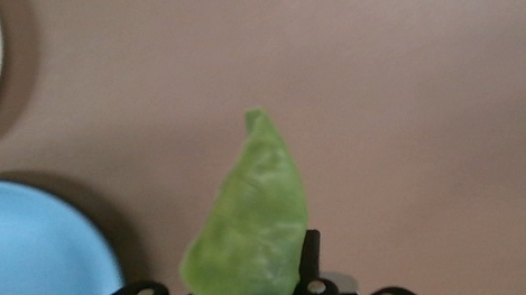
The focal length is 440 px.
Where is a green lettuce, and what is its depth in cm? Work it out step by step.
Position in the image: (240, 267)
Endpoints: (202, 228), (301, 243)
Size in the image = √((301 − 202)² + (243 − 228)²) = 100 px
Physical size ≈ 2.6 cm
Depth = focal length × physical size ÷ size in the image = 440 × 2.6 ÷ 100 = 11.4 cm
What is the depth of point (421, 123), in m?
0.376
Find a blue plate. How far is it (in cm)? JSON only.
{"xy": [38, 264], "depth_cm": 33.6}
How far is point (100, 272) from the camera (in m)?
0.333
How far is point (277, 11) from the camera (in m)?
0.353
